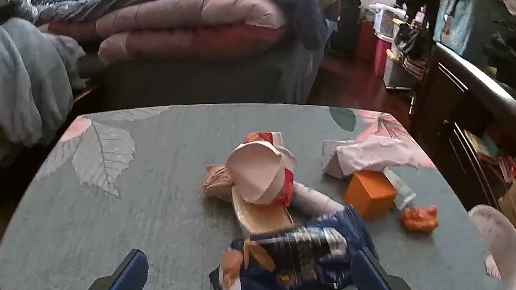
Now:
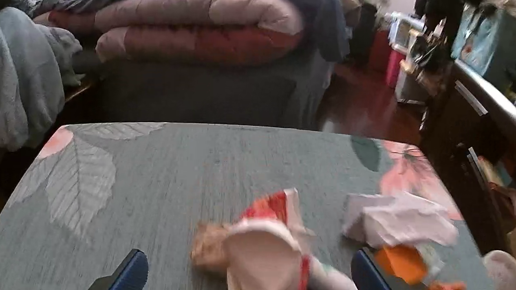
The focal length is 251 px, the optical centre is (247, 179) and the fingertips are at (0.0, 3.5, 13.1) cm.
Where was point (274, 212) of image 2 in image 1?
[263, 139]
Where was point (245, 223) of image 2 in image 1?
[241, 145]
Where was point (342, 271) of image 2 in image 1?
[323, 193]
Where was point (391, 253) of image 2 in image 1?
[361, 176]
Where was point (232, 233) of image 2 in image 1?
[232, 153]
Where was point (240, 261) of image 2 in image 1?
[240, 174]
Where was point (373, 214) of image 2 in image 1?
[343, 150]
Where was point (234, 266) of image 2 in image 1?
[236, 180]
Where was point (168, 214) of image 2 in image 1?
[181, 168]
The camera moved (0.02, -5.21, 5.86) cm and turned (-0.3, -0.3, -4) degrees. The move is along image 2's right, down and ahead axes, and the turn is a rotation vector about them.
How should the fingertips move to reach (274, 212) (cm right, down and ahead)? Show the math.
Same point in image 1: (263, 139)
Lens distortion: small
With the camera's turn undone = (263, 139) rotated by (0.3, 0.3, 4) degrees = (267, 139)
Disparity in y = 139 − 212 = -73 px
Pixels from centre = 139 − 179 = -40 px
Depth = (focal length × move down − pixels from centre × move ahead) ÷ disparity = (251 × (-5.21) − (-40) × 5.86) ÷ (-73) = (-1307.71 − (-234.4)) ÷ (-73) = -1073.31 ÷ (-73) = 14.7 cm
Right of the camera = (x − centre x) × depth ÷ focal length = (274 − 247) × 14.7 ÷ 251 = 1.6 cm
Down from the camera = (y − centre y) × depth ÷ focal length = (212 − 179) × 14.7 ÷ 251 = 1.9 cm
From the fingertips = (right, down, depth) − fingertips = (1.6, 1.9, 14.7) − (0.0, 3.5, 13.1) = (1.6, -1.6, 1.6) cm
Between the fingers? no
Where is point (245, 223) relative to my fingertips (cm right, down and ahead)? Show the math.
Same point in image 1: (241, 145)
Lens distortion: small
With the camera's turn undone = (241, 145) rotated by (0.3, 0.3, 4) degrees = (245, 143)
Disparity in y = 143 − 223 = -80 px
Pixels from centre = 143 − 179 = -36 px
Depth = (focal length × move down − pixels from centre × move ahead) ÷ disparity = (251 × (-5.21) − (-36) × 5.86) ÷ (-80) = (-1307.71 − (-210.96)) ÷ (-80) = -1096.75 ÷ (-80) = 13.7 cm
Right of the camera = (x − centre x) × depth ÷ focal length = (245 − 247) × 13.7 ÷ 251 = -0.1 cm
Down from the camera = (y − centre y) × depth ÷ focal length = (223 − 179) × 13.7 ÷ 251 = 2.4 cm
From the fingertips = (right, down, depth) − fingertips = (-0.1, 2.4, 13.7) − (0.0, 3.5, 13.1) = (-0.1, -1.1, 0.6) cm
Between the fingers? maybe
